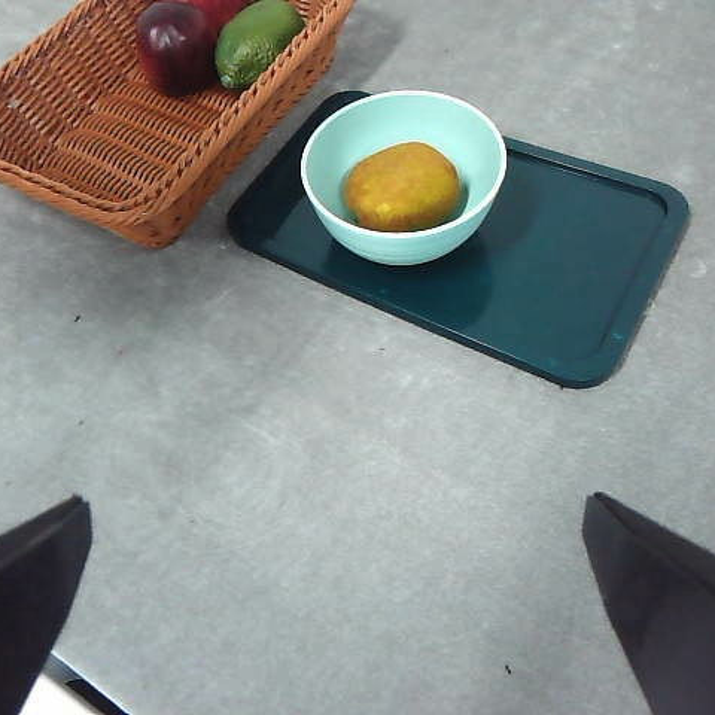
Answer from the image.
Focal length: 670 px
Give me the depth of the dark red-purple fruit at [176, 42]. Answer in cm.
about 47.6 centimetres
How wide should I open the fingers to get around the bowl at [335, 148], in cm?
about 11.6 centimetres
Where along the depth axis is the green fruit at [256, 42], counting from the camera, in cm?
about 47.2 centimetres
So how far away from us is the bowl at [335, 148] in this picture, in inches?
about 16.9 inches
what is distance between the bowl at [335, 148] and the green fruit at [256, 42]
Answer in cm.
about 11.1 centimetres
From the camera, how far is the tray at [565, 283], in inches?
about 15.9 inches
